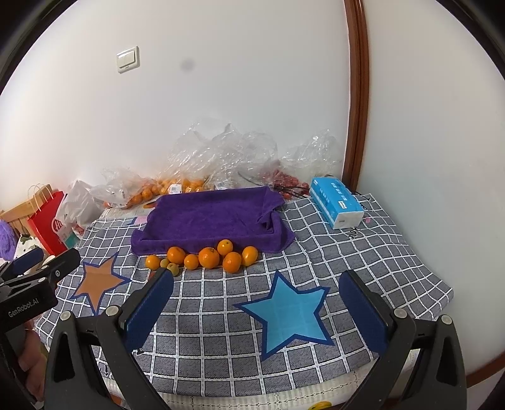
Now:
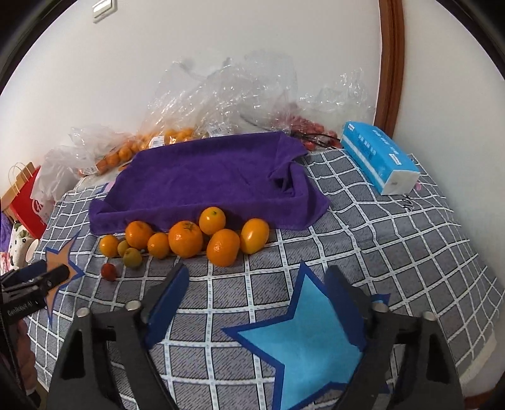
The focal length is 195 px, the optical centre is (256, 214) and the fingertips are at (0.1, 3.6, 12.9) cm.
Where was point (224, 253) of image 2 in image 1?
[232, 265]
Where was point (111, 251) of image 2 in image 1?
[155, 265]
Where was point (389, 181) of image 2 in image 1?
[337, 220]
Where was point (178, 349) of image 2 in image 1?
[207, 316]
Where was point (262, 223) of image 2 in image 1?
[254, 249]
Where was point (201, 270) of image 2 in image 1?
[218, 275]
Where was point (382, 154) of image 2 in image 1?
[333, 202]
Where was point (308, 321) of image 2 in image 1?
[280, 299]
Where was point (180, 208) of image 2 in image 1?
[201, 240]
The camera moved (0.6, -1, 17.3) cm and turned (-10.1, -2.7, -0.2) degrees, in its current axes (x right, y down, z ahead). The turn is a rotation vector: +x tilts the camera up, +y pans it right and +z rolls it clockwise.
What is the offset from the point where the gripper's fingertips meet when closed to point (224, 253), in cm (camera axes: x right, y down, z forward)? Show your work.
Same point in image 1: (232, 265)
Lens distortion: too large to triangulate
Estimated depth: about 19.7 cm
Right of the camera = (x - centre x) * depth / focal length = (224 - 256) * 19.7 / 195 = -3.2 cm
Down from the camera = (y - centre y) * depth / focal length = (253 - 214) * 19.7 / 195 = 3.9 cm
From the fingertips = (right, down, depth) - fingertips = (-3.2, 3.9, 19.7) - (0.1, 3.6, 12.9) = (-3.3, 0.3, 6.8) cm
Would the fingertips close on that exact spot? no
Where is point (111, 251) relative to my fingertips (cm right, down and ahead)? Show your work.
Same point in image 1: (155, 265)
Lens distortion: too large to triangulate
Estimated depth: about 21.5 cm
Right of the camera: about -20.5 cm
Down from the camera: about 5.2 cm
From the fingertips = (right, down, depth) - fingertips = (-20.5, 5.2, 21.5) - (0.1, 3.6, 12.9) = (-20.6, 1.6, 8.6) cm
Would the fingertips close on that exact spot? no
